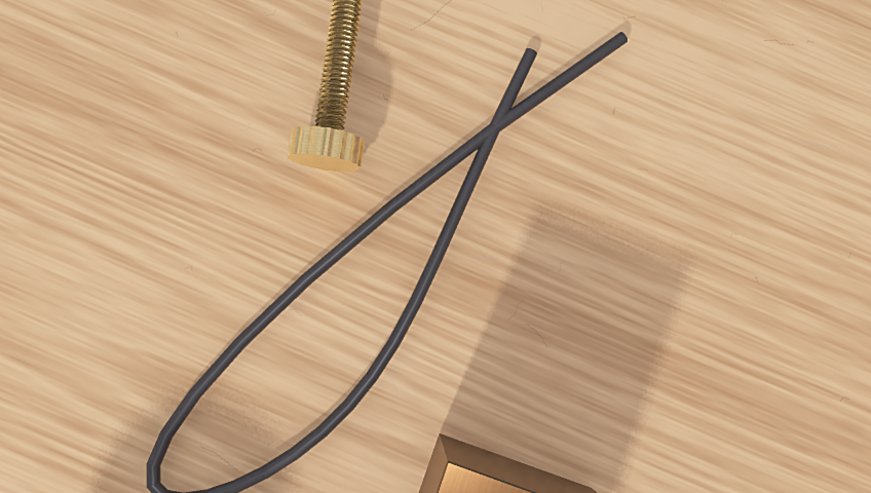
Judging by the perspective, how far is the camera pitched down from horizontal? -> 83°.
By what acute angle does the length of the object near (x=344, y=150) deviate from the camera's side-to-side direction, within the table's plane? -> 83°.
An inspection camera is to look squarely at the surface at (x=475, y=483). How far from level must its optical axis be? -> 90°.
